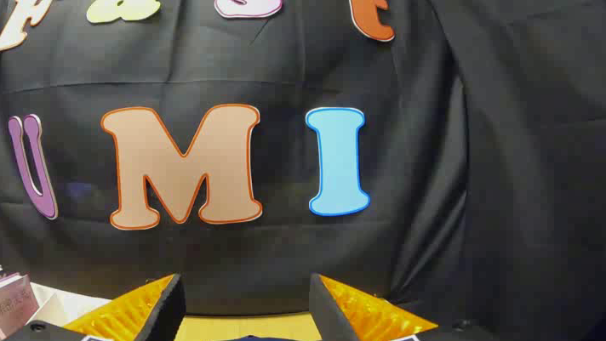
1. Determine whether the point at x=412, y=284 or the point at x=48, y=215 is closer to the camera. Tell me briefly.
The point at x=48, y=215 is closest.
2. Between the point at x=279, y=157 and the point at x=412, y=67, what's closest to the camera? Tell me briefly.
The closer one is the point at x=279, y=157.
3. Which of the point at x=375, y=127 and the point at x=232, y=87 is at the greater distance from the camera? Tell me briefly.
The point at x=375, y=127, it's more distant.
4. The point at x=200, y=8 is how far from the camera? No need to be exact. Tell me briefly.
Estimated at 604 mm.
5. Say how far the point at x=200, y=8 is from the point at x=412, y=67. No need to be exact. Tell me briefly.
The distance is about 743 mm.
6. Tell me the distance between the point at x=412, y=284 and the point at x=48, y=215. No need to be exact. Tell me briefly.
approx 1085 mm
